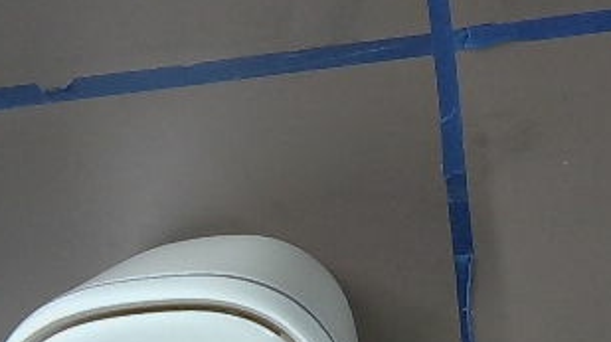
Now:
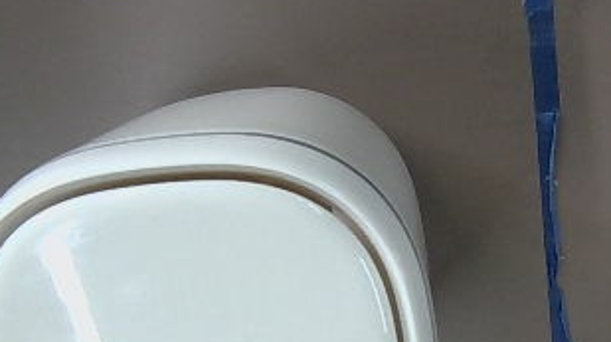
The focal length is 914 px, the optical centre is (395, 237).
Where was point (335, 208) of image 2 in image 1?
[282, 333]
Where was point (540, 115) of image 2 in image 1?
[458, 257]
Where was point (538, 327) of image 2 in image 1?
out of view
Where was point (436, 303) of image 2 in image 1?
out of view
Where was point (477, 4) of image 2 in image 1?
[404, 169]
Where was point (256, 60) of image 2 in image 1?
[224, 211]
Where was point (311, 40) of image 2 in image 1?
[269, 196]
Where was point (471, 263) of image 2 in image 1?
out of view
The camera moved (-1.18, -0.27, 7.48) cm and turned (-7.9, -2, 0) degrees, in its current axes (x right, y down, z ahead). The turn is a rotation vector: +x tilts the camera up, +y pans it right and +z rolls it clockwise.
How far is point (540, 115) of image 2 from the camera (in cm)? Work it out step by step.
Same point in image 1: (458, 257)
Lens distortion: small
With the camera's turn undone = (458, 257) rotated by (7.9, 2, 0) degrees = (491, 130)
Disparity in x = 491 - 540 = -49 px
Pixels from centre = 491 - 395 = 96 px
Depth = (focal length * move right - pixels from centre * move ahead) / disparity = (914 * (-1.18) - 96 * 7.48) / (-49) = (-1078.52 - 718.08) / (-49) = -1796.6 / (-49) = 36.7 cm
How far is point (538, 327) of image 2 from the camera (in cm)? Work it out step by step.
Same point in image 1: out of view, so can't triangulate
Depth: about 39.0 cm
